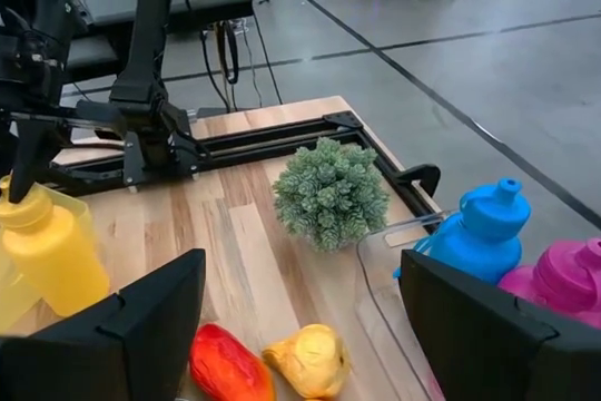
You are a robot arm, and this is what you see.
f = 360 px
to point at the pink bottle at (573, 282) how must the gripper move in left right and up down
(Unit: inches)
Right by 8.1 inches, then down by 3.4 inches.

Are my finger tips less than 20 inches off from the blue plastic bottle at (474, 243)? (yes/no)
Yes.

